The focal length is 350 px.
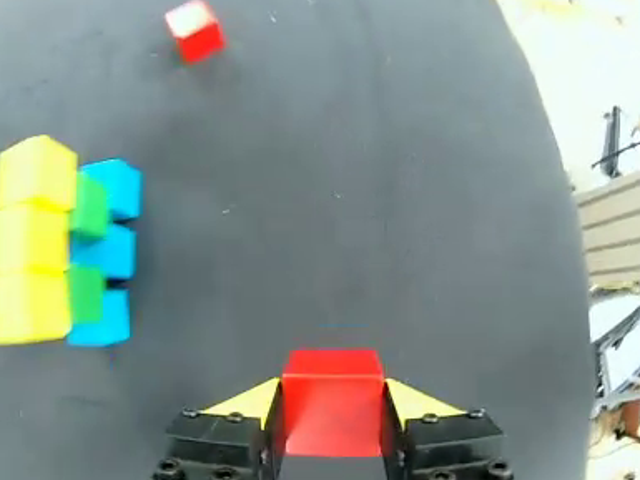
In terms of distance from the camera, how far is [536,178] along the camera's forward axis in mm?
207

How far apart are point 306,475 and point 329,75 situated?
0.844ft

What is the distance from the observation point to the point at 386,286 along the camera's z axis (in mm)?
197

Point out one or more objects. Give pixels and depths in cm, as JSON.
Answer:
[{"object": "red cube", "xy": [333, 402], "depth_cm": 10.0}]

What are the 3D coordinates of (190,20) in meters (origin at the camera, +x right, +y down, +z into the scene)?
(-0.088, -0.148, 0.191)

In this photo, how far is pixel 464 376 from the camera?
7.41 inches

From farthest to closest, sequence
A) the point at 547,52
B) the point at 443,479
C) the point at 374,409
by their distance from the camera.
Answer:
1. the point at 547,52
2. the point at 374,409
3. the point at 443,479

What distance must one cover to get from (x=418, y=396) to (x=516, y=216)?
0.161 meters

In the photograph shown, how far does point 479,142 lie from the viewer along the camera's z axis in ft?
0.689

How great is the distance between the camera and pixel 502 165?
20.8 cm

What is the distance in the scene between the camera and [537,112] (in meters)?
0.215

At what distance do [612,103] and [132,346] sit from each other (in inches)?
68.38

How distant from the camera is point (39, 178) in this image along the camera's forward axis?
11.6 centimetres

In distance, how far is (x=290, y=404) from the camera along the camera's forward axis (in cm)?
10.1

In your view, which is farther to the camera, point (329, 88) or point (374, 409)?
point (329, 88)

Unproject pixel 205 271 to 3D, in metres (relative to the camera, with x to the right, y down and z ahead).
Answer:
(-0.067, 0.018, 0.197)

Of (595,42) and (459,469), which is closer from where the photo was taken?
(459,469)

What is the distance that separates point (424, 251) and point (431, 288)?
0.022 m
